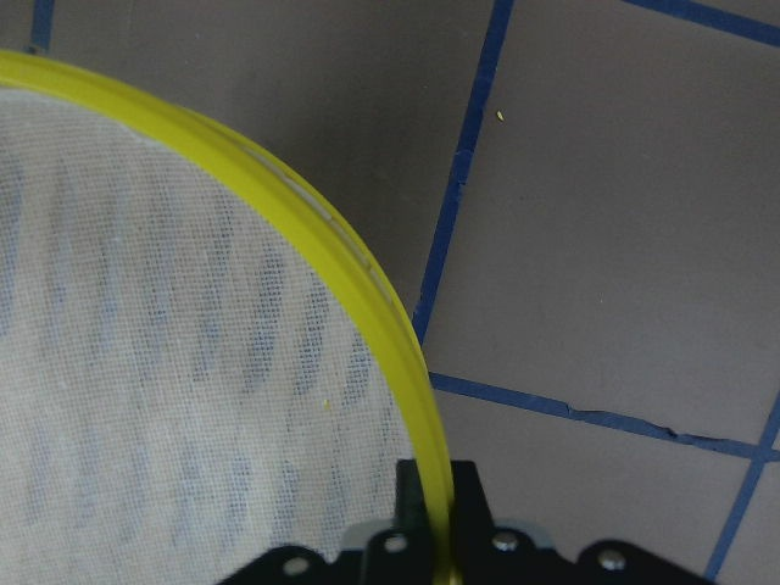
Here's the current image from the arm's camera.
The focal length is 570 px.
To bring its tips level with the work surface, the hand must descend 18.3 cm.
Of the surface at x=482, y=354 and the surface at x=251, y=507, the surface at x=251, y=507 is higher.
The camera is 32.8 cm above the work surface.
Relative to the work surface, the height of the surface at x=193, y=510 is 14.4 cm.
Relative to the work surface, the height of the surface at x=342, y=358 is 13.4 cm.
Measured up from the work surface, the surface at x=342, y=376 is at 13.5 cm.
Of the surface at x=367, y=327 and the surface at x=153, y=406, the surface at x=367, y=327 is higher.
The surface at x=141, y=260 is 12.5 cm above the work surface.
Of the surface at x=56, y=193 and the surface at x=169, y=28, the surface at x=56, y=193 is higher.
